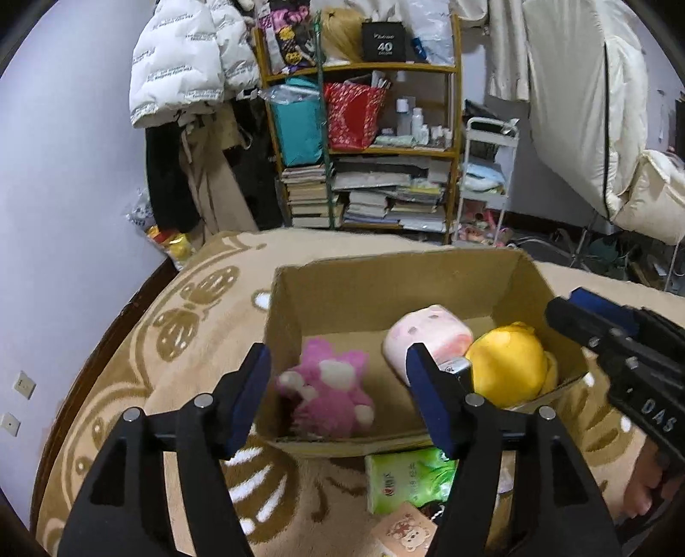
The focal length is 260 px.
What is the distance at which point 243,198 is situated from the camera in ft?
3.207

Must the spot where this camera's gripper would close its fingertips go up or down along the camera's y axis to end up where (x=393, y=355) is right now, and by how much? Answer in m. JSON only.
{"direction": "down", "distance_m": 0.037}

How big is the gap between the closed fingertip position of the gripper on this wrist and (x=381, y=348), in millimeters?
161

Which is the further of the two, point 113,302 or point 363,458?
point 113,302

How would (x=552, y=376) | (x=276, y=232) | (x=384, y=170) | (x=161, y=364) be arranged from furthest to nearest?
(x=384, y=170), (x=276, y=232), (x=161, y=364), (x=552, y=376)

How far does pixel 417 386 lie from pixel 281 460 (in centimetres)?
18.6

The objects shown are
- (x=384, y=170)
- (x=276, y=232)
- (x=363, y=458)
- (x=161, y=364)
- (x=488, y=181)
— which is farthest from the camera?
(x=384, y=170)

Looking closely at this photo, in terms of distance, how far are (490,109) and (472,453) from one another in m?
1.268

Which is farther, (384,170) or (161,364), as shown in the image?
(384,170)

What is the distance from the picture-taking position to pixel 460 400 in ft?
0.241

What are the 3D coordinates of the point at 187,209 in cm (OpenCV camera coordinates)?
(-58.3, -27.1, 87.7)

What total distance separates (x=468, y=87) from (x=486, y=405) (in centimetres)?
123.0

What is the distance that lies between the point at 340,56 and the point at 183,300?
911mm

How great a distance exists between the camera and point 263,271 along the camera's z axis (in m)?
0.407

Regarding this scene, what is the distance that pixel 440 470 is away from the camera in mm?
160

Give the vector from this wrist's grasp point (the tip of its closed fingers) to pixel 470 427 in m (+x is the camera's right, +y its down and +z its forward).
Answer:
(0.039, 0.009, -0.068)

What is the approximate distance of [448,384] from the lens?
0.266 ft

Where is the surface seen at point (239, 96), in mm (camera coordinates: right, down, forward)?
(-336, -623, 694)

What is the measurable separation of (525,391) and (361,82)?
37.14 inches

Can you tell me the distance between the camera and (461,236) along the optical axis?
101.8 cm

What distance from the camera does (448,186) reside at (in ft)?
3.016

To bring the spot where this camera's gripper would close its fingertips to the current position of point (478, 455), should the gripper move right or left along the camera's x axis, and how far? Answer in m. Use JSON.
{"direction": "right", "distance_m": 0.036}

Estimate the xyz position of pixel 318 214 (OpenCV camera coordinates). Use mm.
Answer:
(-83, -263, 1045)

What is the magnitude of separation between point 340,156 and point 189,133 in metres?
0.581

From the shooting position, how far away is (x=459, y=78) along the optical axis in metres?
0.600

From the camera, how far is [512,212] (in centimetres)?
112.2

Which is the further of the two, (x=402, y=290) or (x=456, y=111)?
(x=456, y=111)
